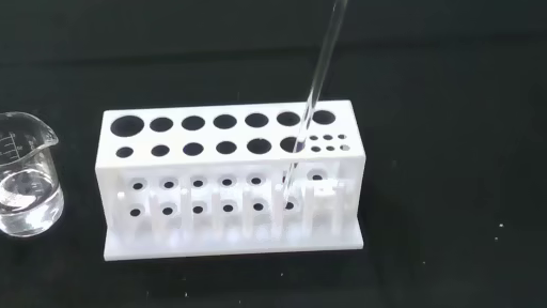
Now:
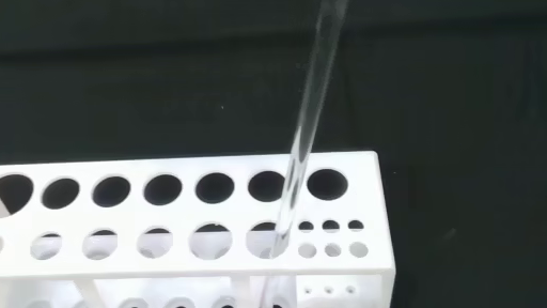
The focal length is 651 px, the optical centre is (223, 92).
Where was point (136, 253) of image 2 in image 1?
[216, 152]
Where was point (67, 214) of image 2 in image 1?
[169, 134]
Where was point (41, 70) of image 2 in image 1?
[105, 70]
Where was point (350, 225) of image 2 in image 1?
[339, 136]
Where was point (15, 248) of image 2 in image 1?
[140, 152]
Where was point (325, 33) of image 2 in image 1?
[338, 11]
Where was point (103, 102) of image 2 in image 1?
[154, 90]
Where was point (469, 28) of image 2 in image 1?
[400, 45]
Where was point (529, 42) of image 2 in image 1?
[438, 54]
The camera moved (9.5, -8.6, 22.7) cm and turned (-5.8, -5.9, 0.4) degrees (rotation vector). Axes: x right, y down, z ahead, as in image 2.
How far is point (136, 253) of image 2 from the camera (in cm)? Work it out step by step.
In image 1: (216, 152)
Lens distortion: small
Corrected for the turn = (216, 152) rotated by (5.8, 5.9, -0.4) degrees = (283, 86)
Shift in y = 86 - 253 = -167 px
Pixels from centre = 86 - 92 = -6 px
Depth = (focal length * move down - pixels from centre * move ahead) / shift = (651 * (-8.6) - (-6) * 22.7) / (-167) = (-5598.6 - (-136.2)) / (-167) = -5462.4 / (-167) = 32.7 cm
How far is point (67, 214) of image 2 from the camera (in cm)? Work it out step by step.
In image 1: (169, 134)
Lens distortion: small
Corrected for the turn = (169, 134) rotated by (5.8, 5.9, -0.4) degrees = (236, 68)
Shift in x = 236 - 67 = 169 px
Pixels from centre = 236 - 223 = 13 px
Depth = (focal length * move right - pixels from centre * move ahead) / shift = (651 * 9.5 - 13 * 22.7) / 169 = (6184.5 - 295.1) / 169 = 5889.4 / 169 = 34.8 cm
